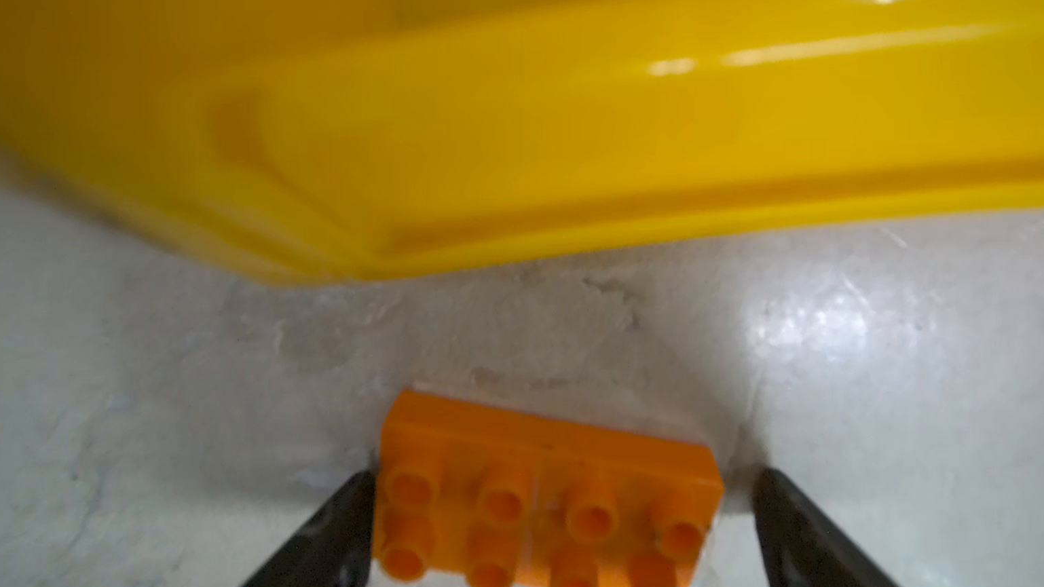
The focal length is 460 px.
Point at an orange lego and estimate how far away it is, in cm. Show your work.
Position in the image: (573, 510)
Edges: (378, 481), (703, 542)
Size in the image = √((703 - 378)² + (542 - 481)²) = 331 px
True size ≈ 5.9 cm
Depth = focal length × true size / size in the image = 460 × 5.9 / 331 = 8.2 cm
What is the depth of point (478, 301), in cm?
8.5
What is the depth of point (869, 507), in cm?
9.7
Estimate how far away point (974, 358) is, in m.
0.087
